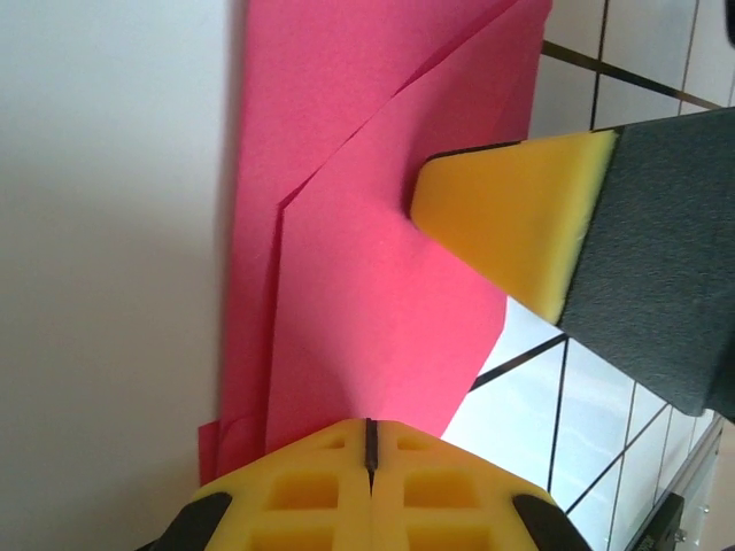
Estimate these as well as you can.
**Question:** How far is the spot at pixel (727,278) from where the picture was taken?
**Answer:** The depth is 0.077 m.

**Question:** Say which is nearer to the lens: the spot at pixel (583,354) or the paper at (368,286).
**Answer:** The paper at (368,286), it seems.

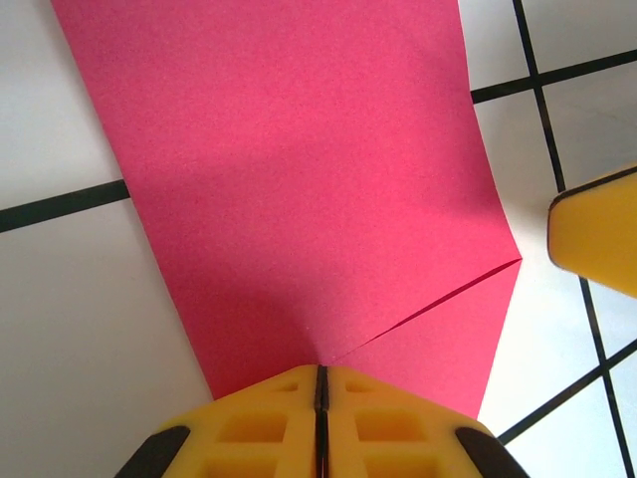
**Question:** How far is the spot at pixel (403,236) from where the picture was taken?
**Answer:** The depth is 0.105 m.

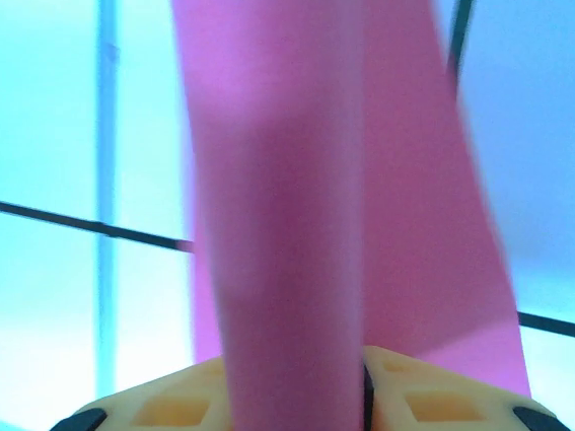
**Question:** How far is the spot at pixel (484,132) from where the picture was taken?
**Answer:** The depth is 0.100 m.

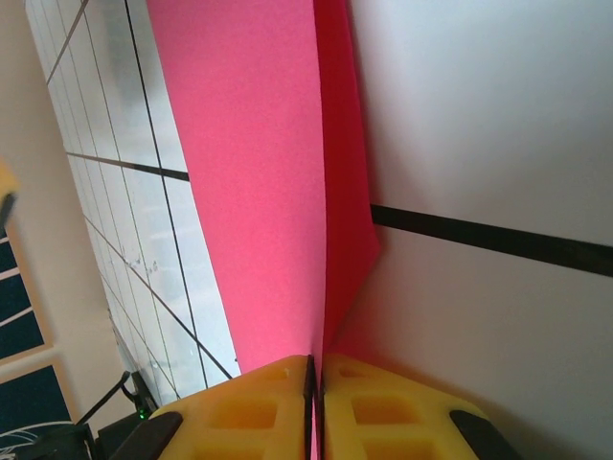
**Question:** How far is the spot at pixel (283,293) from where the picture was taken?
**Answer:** The depth is 0.111 m.

